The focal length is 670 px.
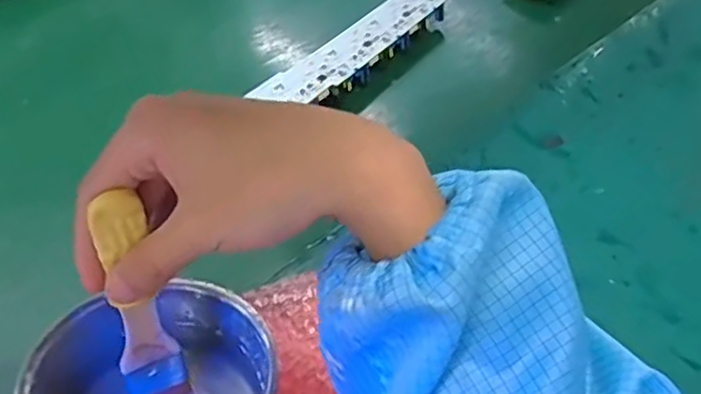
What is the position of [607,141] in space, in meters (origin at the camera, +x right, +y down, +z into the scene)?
(0.240, -0.051, 0.621)

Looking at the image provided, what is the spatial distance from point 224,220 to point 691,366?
14.03 inches

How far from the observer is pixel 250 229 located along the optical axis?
0.266 metres

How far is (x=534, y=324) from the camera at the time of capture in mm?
264

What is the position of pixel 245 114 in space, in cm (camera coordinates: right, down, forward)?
(-4.0, -3.1, 26.5)

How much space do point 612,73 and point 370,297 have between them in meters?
0.558

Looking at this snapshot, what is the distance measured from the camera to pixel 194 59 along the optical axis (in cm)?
69.9

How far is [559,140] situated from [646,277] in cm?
16.6

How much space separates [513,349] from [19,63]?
1.970 ft

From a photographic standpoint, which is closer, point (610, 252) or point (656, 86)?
point (610, 252)

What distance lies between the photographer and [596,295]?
500 millimetres

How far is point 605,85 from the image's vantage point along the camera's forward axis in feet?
2.276

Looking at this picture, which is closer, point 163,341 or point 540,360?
point 540,360

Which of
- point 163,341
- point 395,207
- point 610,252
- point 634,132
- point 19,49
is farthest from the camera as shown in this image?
point 19,49

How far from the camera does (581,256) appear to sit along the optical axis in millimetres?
517

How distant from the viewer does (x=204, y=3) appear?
0.785m

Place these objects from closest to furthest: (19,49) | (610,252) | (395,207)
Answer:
(395,207) < (610,252) < (19,49)

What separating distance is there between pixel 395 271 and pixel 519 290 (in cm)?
5.5

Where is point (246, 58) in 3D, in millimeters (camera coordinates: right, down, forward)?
(-105, -140, 706)

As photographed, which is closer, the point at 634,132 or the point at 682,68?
the point at 634,132

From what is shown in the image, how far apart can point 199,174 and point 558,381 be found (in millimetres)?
162

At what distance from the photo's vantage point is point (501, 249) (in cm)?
26.7

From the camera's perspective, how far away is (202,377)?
1.271 ft
